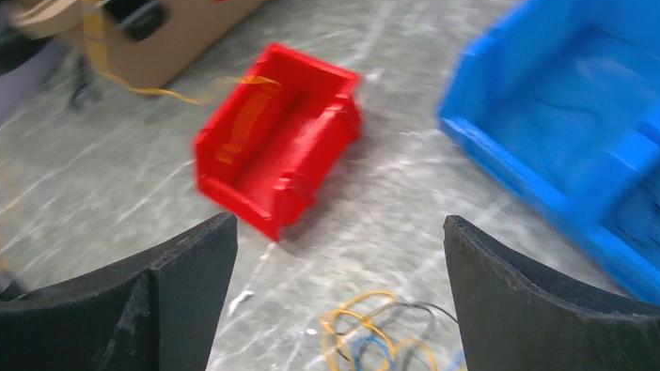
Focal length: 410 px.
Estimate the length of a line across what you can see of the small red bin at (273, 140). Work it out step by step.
Real size: about 12.9 cm
Opposite edges: (227, 98), (330, 168)
Size in pixels = sqrt((330 - 227)^2 + (168 - 98)^2) = 125 px
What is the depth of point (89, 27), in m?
0.435
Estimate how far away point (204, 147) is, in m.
0.419
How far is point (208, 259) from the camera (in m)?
0.120
